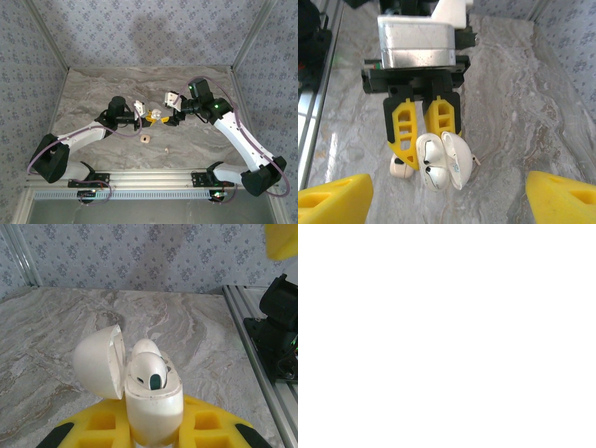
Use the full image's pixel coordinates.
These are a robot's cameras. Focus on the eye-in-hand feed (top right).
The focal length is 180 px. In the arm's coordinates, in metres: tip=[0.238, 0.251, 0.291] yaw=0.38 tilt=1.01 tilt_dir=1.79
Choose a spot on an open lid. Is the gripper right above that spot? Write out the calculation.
Open lid: at (458, 156)
Spot straight below the gripper: (412, 212)
Offset right in the image ~ 0.017 m
Offset up in the image ~ 0.026 m
Image right, in the arm's axes = (cos(yaw), sin(yaw)) = (cos(0.38), sin(0.38)) = (0.929, 0.371)
Image up, in the arm's axes = (-sin(yaw), cos(yaw)) = (-0.371, 0.929)
Move = offset right * image right + offset up * image up = 0.017 * (0.929, 0.371) + 0.026 * (-0.371, 0.929) = (0.006, 0.030) m
Goal = tip + move = (0.238, 0.251) + (0.006, 0.030) = (0.244, 0.281) m
Distance to move = sqrt(0.006**2 + 0.030**2) = 0.031 m
Lined up (within 0.02 m)? 0.031 >= 0.02, so no
